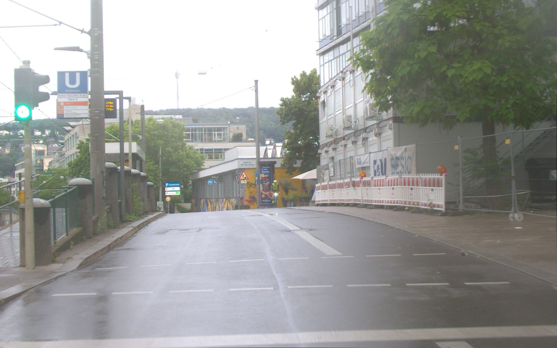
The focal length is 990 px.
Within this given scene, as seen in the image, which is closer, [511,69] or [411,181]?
[511,69]

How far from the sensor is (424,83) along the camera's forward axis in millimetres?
28158

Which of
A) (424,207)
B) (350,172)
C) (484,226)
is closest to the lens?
(484,226)

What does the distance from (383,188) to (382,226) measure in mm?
11248

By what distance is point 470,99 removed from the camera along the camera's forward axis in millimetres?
26869

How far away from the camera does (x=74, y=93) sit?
76.7ft

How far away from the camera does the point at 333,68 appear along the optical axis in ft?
246

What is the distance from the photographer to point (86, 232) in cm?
1969

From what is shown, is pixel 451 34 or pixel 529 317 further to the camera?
pixel 451 34

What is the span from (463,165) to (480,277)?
15.2 metres

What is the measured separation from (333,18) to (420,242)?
190 feet

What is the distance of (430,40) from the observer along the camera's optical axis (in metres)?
27.1

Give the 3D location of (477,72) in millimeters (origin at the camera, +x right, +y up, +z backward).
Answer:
(5061, 2472, -25091)

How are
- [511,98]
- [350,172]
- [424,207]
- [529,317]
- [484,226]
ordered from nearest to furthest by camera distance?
[529,317] < [484,226] < [511,98] < [424,207] < [350,172]

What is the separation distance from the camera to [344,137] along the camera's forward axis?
147 feet

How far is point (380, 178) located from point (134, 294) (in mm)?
23814

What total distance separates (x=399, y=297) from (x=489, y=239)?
696 centimetres

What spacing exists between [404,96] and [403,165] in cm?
310

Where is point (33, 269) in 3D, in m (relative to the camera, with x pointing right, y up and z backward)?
(-3.76, -1.52, -15.39)

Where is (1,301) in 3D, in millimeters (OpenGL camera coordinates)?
(-3004, -1425, -10869)

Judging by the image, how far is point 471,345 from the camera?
26.4 feet

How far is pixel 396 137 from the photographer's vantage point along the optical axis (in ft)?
110

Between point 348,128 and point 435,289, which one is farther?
point 348,128
